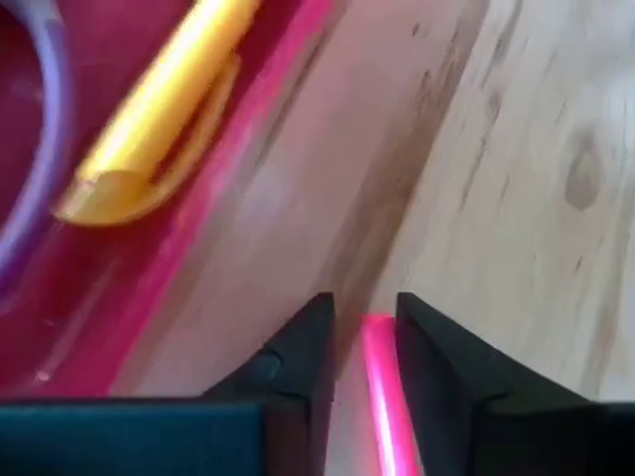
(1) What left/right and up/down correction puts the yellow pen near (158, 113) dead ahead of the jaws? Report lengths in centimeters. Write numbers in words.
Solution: Five centimetres left, five centimetres up.
